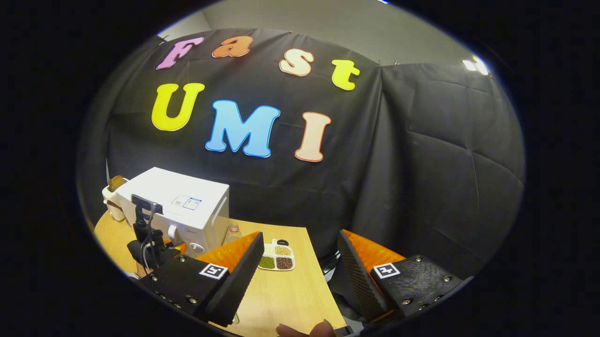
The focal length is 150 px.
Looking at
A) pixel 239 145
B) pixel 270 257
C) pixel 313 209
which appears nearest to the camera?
pixel 270 257

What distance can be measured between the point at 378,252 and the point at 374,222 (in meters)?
0.677

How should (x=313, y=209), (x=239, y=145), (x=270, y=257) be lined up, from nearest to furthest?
(x=270, y=257)
(x=239, y=145)
(x=313, y=209)

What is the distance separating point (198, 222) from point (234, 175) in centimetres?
39.7

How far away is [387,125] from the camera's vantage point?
68.9cm

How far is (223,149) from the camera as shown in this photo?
0.622 metres

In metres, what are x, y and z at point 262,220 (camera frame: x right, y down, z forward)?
(-0.203, 0.292, 0.751)

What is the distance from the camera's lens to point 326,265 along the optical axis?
3.188 ft

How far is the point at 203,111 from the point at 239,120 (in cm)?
19.8

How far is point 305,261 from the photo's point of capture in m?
0.513

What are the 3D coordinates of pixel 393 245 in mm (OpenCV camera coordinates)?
(472, 415, 562)

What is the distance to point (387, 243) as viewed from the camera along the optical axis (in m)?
0.589

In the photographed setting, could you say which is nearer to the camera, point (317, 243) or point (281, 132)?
point (281, 132)

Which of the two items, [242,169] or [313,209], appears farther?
[313,209]

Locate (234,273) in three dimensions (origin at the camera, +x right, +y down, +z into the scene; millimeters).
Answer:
(-42, 73, 68)

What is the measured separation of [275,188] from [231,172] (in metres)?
0.235

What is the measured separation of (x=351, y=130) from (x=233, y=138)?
60.3cm

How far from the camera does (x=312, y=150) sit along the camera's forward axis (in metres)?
0.732

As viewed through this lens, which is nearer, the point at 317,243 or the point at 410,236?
the point at 410,236

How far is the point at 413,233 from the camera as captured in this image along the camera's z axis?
49.1cm

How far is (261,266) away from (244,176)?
0.459 m

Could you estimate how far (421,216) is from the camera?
474 mm

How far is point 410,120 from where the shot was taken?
54.5 cm
